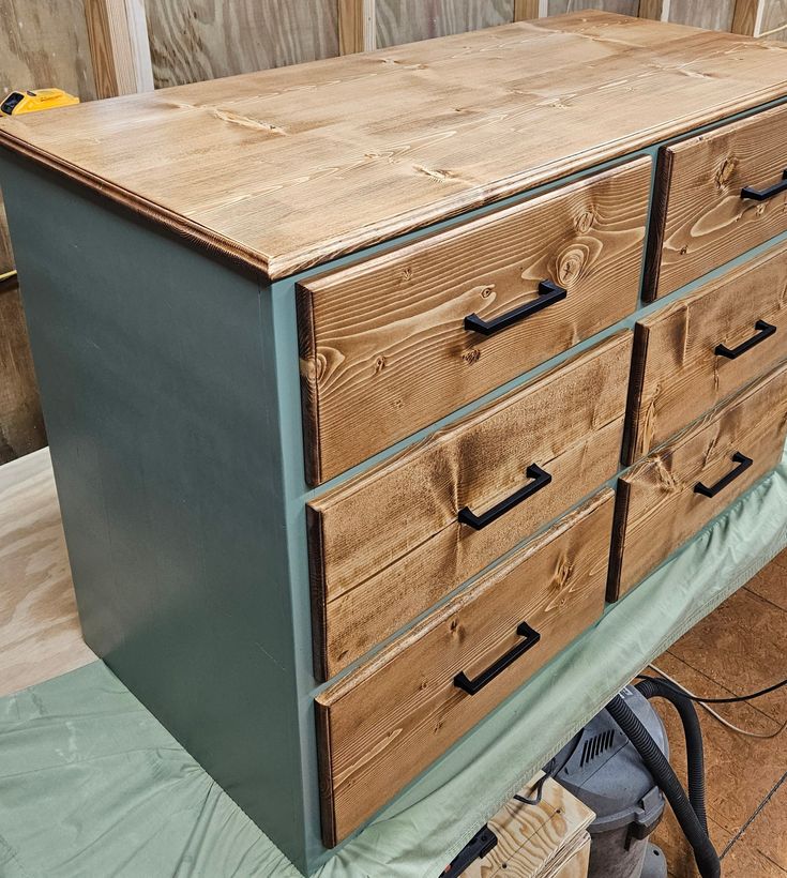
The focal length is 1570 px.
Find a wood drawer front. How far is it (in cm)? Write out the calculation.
Location: (448, 647)
Opposite edges: (322, 795), (611, 518)
Span in pixels = sqrt((611 - 322)^2 + (795 - 518)^2) = 400 px
Actual span ≈ 48.0 cm
Depth = focal length * actual span / span in pixels = 1570 * 48.0 / 400 = 188.4 cm
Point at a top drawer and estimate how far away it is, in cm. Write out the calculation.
Location: (449, 281)
Opposite edges: (304, 406), (645, 207)
Span in pixels = sqrt((645 - 304)^2 + (406 - 207)^2) = 395 px
Actual span ≈ 41.3 cm
Depth = focal length * actual span / span in pixels = 1570 * 41.3 / 395 = 164.2 cm
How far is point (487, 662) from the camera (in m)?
1.954
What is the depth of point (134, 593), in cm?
193.3
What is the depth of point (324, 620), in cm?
166.2
